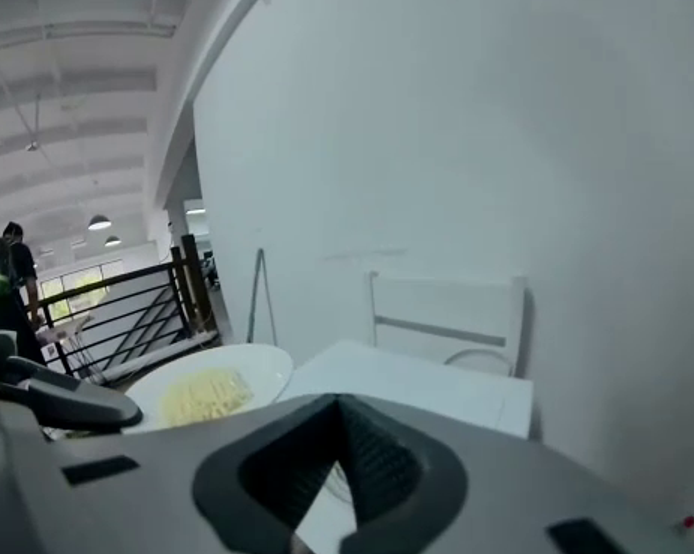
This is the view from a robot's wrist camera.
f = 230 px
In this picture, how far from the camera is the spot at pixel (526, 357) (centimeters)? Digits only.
35.3

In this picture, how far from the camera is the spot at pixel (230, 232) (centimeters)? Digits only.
111.5

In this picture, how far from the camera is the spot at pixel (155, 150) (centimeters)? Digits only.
200.9

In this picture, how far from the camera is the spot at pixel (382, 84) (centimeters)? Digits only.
41.1

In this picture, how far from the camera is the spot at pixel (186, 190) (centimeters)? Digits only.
281.2

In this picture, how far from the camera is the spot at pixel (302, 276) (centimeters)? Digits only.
76.4

